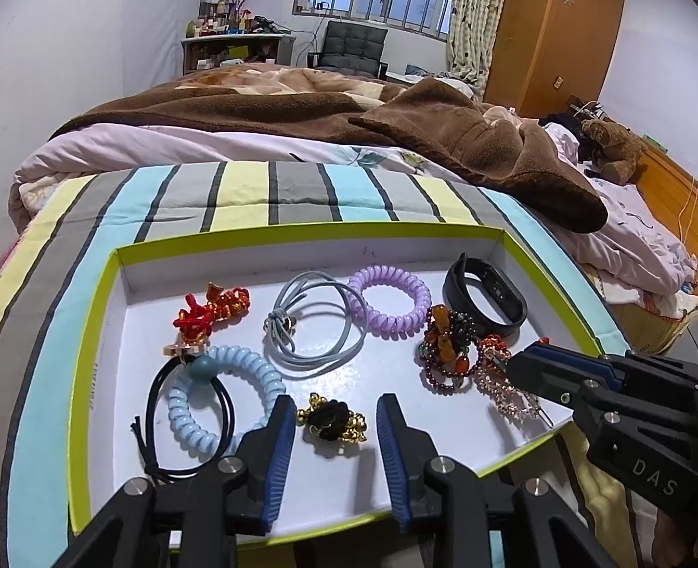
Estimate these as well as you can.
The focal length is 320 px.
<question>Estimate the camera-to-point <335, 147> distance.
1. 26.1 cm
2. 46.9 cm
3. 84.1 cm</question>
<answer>2</answer>
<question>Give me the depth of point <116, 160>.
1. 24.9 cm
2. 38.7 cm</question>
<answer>2</answer>
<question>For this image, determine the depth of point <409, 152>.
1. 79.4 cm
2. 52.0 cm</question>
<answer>2</answer>
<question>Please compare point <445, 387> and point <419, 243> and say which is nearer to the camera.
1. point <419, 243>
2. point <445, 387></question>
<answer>2</answer>
